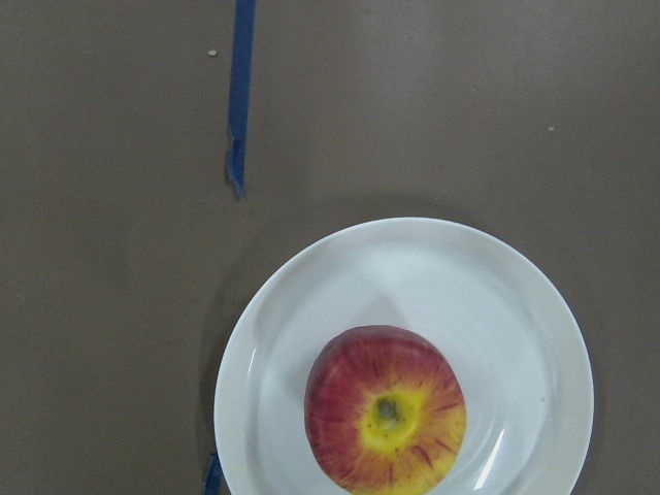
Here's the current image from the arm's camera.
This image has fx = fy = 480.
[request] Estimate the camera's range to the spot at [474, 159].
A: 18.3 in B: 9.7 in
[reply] B
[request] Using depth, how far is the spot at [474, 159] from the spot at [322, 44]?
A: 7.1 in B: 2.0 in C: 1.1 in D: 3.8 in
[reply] D
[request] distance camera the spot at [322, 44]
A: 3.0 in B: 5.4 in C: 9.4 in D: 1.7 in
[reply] C
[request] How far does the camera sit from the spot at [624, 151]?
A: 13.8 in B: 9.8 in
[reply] B
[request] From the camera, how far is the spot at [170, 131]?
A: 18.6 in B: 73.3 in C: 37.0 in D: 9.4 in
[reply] D
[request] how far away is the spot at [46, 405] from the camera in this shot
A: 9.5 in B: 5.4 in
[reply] A
